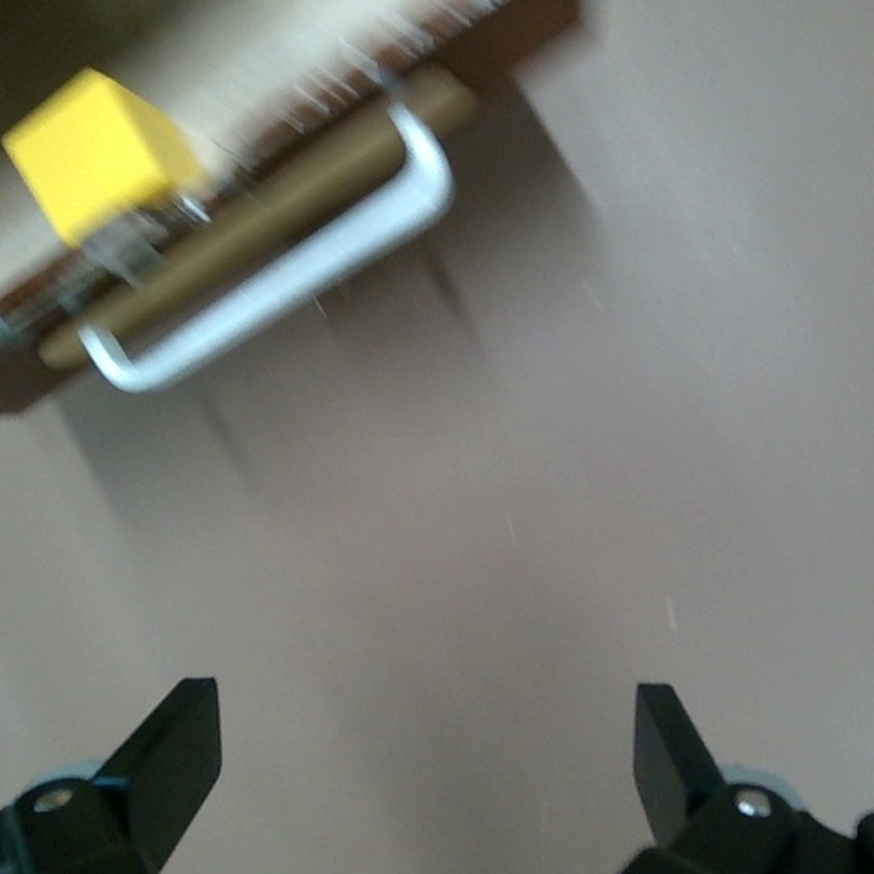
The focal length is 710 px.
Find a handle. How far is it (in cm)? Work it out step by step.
Position in the image: (275, 275)
Endpoints: (112, 383), (439, 144)
Apparent size = sqrt((439 - 112)^2 + (383 - 144)^2) = 405 px
Physical size: about 17.9 cm
Depth = focal length * physical size / apparent size = 710 * 17.9 / 405 = 31.4 cm
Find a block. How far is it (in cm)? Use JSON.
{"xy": [103, 152], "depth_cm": 27.4}
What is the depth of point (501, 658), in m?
0.425
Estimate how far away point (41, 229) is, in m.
0.334
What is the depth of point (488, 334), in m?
0.418
